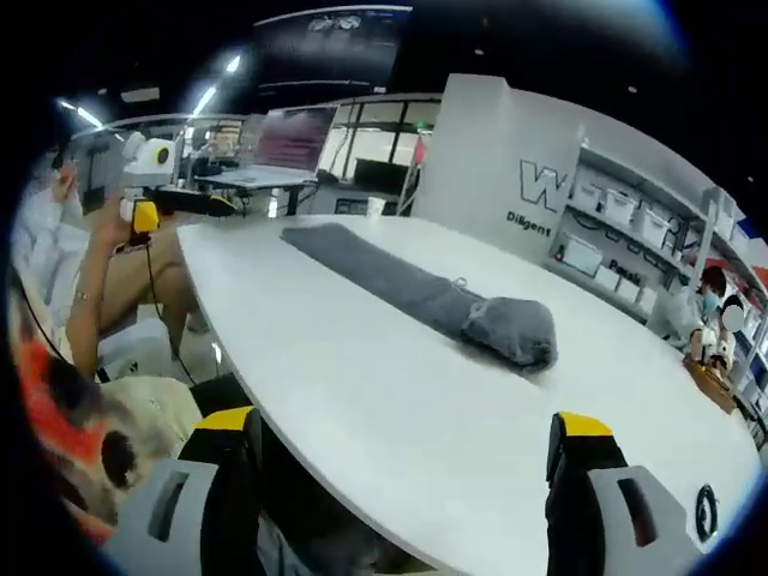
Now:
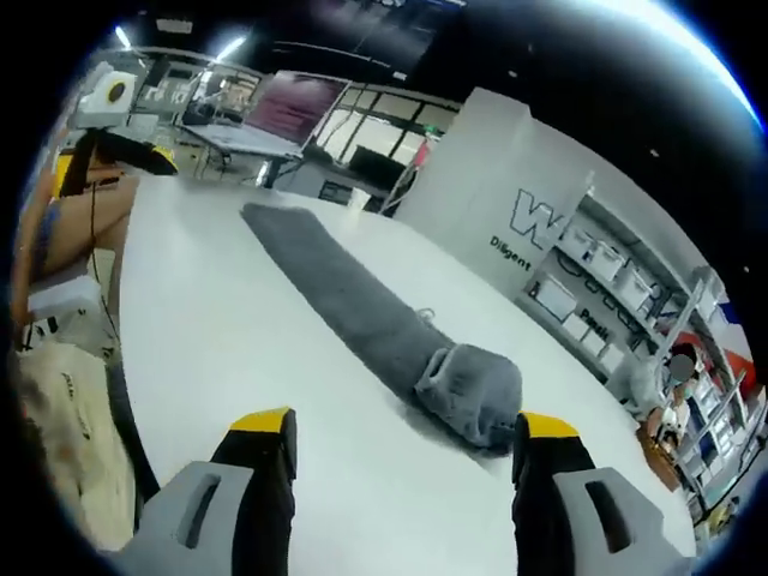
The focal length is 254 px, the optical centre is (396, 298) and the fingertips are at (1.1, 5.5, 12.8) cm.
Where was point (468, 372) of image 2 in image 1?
[504, 314]
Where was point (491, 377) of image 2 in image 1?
[524, 315]
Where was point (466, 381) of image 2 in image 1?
[502, 316]
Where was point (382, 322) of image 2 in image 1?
[424, 291]
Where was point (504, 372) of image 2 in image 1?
[535, 310]
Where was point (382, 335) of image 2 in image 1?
[426, 300]
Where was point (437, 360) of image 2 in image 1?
[475, 310]
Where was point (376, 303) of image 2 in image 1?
[416, 279]
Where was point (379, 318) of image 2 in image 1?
[422, 289]
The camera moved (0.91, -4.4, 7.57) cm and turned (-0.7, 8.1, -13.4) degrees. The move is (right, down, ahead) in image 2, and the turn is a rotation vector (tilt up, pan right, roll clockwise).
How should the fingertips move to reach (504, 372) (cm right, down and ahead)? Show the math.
Same point in image 1: (535, 310)
Lens distortion: too large to triangulate
Estimated depth ≈ 31.7 cm
Right of the camera ≈ 14.9 cm
Down from the camera ≈ 10.2 cm
Offset = (right, down, depth) − fingertips = (14.9, 10.2, 31.7) − (1.1, 5.5, 12.8) = (13.8, 4.7, 18.9) cm
Between the fingers? no
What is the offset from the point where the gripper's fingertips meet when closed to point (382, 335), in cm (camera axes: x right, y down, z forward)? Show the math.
Same point in image 1: (426, 300)
Lens distortion: small
Without the rotation = (426, 300) rotated by (0.7, -8.1, 13.4) degrees = (389, 300)
Parallax in y = 300 − 335 = -35 px
Pixels from centre = 300 − 298 = 2 px
Depth = (focal length × move down − pixels from centre × move ahead) / parallax = (254 × (-4.4) − 2 × 7.57) / (-35) = (-1117.6 − 15.14) / (-35) = -1132.74 / (-35) = 32.4 cm
Right of the camera = (x − centre x) × depth / focal length = (382 − 396) × 32.4 / 254 = -1.8 cm
Down from the camera = (y − centre y) × depth / focal length = (335 − 298) × 32.4 / 254 = 4.7 cm
Offset = (right, down, depth) − fingertips = (-1.8, 4.7, 32.4) − (1.1, 5.5, 12.8) = (-2.9, -0.8, 19.6) cm
Between the fingers? no
